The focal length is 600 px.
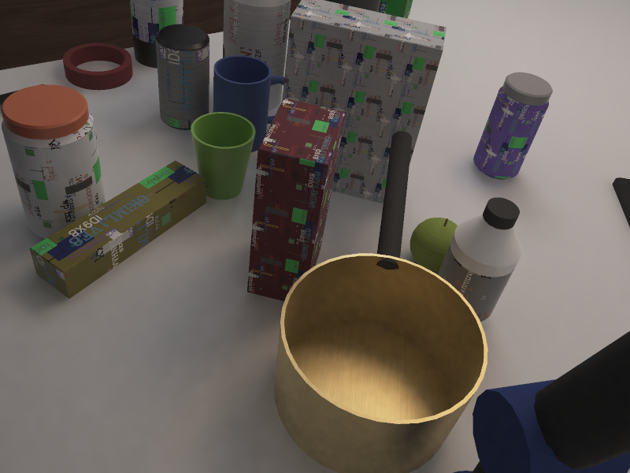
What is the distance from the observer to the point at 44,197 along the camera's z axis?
1.942ft

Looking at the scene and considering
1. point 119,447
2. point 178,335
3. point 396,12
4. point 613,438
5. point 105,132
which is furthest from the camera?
point 396,12

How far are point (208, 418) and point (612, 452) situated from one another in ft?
1.073

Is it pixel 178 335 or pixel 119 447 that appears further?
pixel 178 335

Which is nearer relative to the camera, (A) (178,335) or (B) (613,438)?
(B) (613,438)

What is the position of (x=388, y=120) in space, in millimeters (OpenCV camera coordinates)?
(83, -130, 676)

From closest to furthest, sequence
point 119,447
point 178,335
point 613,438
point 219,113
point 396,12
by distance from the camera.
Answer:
1. point 613,438
2. point 119,447
3. point 178,335
4. point 219,113
5. point 396,12

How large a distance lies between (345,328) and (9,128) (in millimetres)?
366

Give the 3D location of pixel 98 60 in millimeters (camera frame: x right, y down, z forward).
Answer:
(-329, -268, 916)

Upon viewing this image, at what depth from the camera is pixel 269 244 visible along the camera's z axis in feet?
1.869

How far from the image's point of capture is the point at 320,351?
22.66 inches

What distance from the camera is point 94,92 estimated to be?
0.852 metres

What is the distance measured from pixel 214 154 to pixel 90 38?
1.976 ft

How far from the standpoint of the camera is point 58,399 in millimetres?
511

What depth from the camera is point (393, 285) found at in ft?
1.872

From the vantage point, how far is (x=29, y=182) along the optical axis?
58.2cm

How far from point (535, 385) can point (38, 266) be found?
46.6cm

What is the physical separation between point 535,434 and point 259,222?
0.309 meters

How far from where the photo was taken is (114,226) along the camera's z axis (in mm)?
612

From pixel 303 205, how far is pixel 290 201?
0.46 inches

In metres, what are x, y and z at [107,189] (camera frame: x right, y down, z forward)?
(-0.244, -0.055, 0.709)

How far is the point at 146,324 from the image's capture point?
0.578 m

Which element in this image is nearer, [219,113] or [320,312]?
[320,312]
